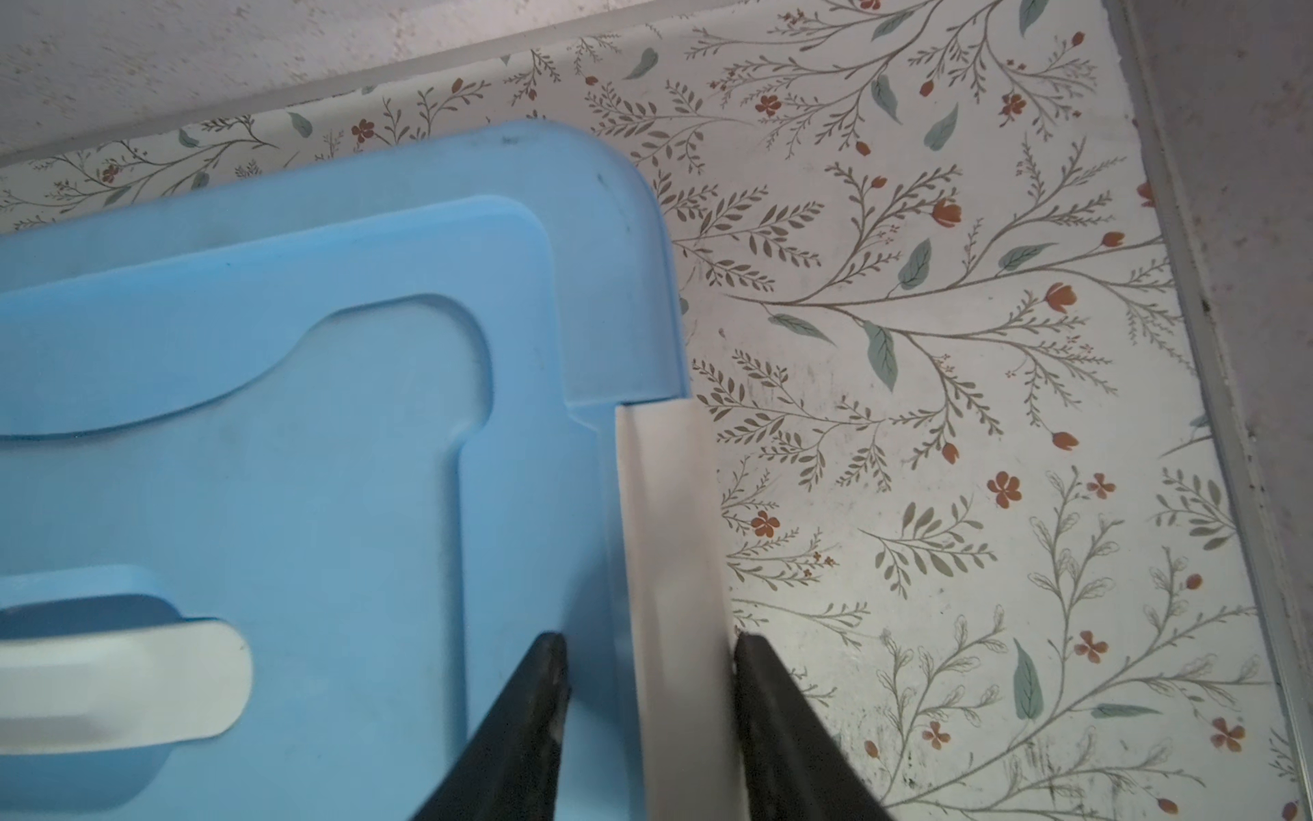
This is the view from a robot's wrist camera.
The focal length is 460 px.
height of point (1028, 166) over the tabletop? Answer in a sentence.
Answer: Its height is 0 mm.
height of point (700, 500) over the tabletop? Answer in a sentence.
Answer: It's 182 mm up.
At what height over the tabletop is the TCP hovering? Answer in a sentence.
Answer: The tips are 177 mm up.
